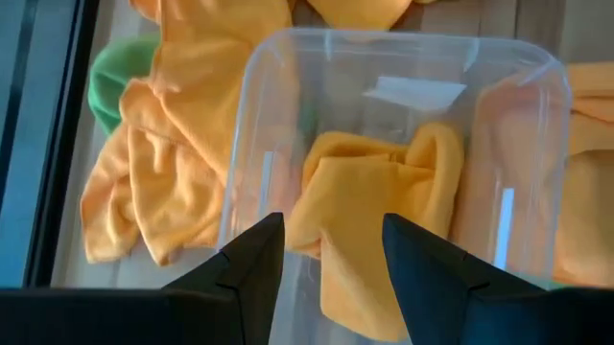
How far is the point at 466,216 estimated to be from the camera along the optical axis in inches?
10.04

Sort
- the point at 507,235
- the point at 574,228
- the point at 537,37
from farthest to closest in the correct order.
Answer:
1. the point at 537,37
2. the point at 574,228
3. the point at 507,235

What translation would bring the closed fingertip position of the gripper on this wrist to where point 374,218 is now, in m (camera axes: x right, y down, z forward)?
(0.042, 0.016, 0.138)

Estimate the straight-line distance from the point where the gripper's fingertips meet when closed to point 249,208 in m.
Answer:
0.107

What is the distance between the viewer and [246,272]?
0.064 meters

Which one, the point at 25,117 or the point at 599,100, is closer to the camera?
the point at 599,100

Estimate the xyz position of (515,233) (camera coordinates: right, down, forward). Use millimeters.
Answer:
(123, 35, 183)

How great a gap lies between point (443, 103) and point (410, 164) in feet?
0.182

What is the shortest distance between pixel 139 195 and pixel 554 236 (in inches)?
14.09

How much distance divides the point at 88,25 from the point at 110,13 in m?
0.032

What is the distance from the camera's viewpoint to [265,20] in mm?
323

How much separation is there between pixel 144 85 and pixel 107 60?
51 millimetres

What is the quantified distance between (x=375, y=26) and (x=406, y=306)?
1.024 ft

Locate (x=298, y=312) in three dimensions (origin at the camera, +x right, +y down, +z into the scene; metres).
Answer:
(-0.011, 0.148, 0.332)

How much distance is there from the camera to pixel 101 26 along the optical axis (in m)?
0.396

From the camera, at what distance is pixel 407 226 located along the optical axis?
0.091 meters

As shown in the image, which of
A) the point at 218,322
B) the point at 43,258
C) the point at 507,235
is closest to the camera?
the point at 218,322

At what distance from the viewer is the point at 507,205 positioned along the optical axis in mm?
193

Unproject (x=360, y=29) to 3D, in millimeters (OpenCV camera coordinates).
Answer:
(54, -156, 330)

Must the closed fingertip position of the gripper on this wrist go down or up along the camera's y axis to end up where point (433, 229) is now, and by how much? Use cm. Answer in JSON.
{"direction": "down", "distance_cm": 2.5}

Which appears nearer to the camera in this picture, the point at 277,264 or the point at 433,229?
the point at 277,264

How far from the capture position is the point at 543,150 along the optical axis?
0.168 metres

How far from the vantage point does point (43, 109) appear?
1.313ft

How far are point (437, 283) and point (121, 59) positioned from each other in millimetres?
367

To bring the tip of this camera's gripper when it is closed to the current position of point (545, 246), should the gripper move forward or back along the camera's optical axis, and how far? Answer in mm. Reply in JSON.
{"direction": "forward", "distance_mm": 53}

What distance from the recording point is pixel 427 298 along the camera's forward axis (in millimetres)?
75

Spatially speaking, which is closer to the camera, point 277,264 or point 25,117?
point 277,264
